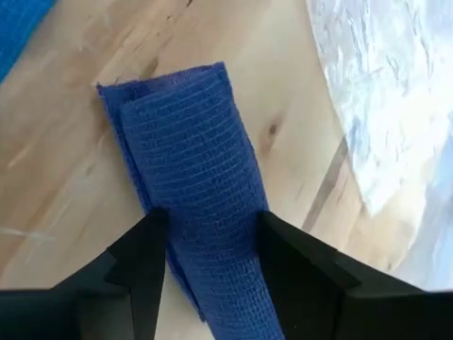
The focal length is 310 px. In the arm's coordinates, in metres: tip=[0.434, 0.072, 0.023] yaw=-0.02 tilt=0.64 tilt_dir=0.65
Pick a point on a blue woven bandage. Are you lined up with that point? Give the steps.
Blue woven bandage: at (200, 235)
Going straight down, the gripper lands at: (212, 223)
Offset right in the image ≈ -0.005 m
Offset up in the image ≈ -0.004 m
Image right, in the arm's axes = (cos(yaw), sin(yaw)) = (cos(-0.02), sin(-0.02)) = (1.000, -0.020)
Image up, in the arm's axes = (-sin(yaw), cos(yaw)) = (0.020, 1.000)
Move = offset right · image right + offset up · image up = -0.005 · (1.000, -0.020) + (-0.004) · (0.020, 1.000) = (-0.005, -0.004) m
Target = tip + move = (0.434, 0.072) + (-0.005, -0.004) = (0.429, 0.068) m
Length of the move = √((-0.005)² + (-0.004)²) = 0.006 m
Lined up (within 0.02 m)? 0.006 < 0.02, so yes
